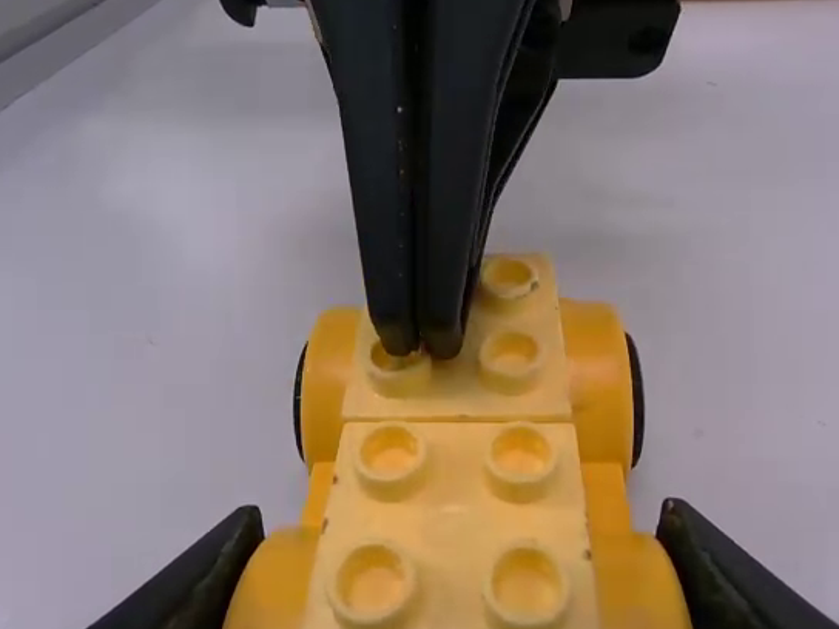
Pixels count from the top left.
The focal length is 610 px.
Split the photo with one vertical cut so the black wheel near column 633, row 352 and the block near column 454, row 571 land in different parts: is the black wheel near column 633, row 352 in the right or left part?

right

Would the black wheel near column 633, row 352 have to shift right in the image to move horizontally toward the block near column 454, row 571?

no

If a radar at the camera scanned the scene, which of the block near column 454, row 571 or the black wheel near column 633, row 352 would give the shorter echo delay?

the block

